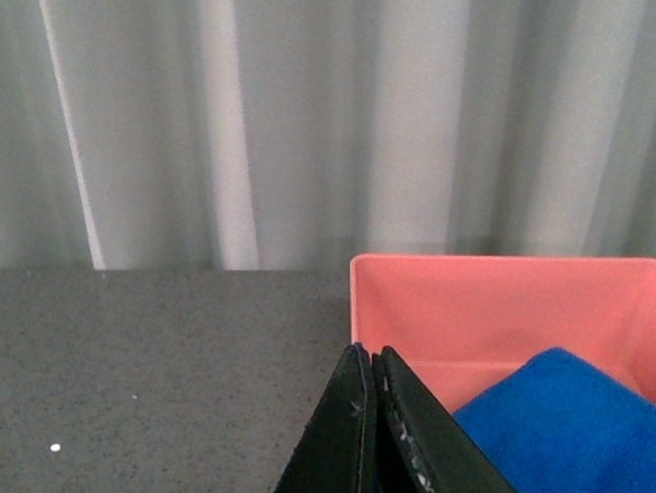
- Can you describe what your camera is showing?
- My dark gripper is over a speckled grey surface beside a salmon-pink bin holding something soft-looking and blue, with a pale curtain behind.
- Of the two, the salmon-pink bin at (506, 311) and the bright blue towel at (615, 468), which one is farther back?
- The salmon-pink bin
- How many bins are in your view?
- Just one.
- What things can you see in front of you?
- I can see a salmon-pink bin, a blue cloth-like item inside it, a speckled grey surface, a pale curtain and my dark gripper fingers.
